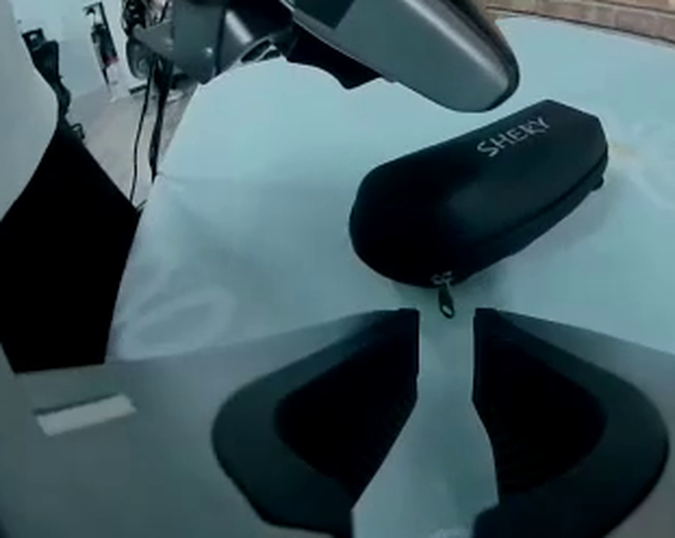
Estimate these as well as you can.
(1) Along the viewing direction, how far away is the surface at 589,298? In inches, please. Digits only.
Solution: 4.9
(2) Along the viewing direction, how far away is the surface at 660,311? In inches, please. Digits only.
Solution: 4.1
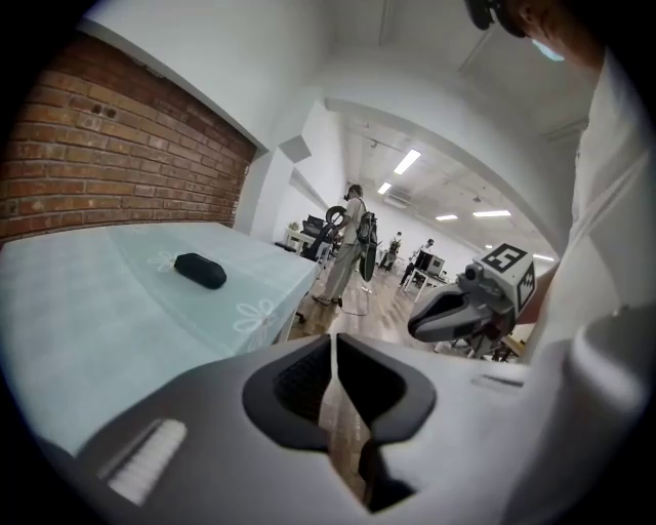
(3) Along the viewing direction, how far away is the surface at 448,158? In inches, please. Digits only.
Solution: 90.7
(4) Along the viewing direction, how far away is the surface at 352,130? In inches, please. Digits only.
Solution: 104.7
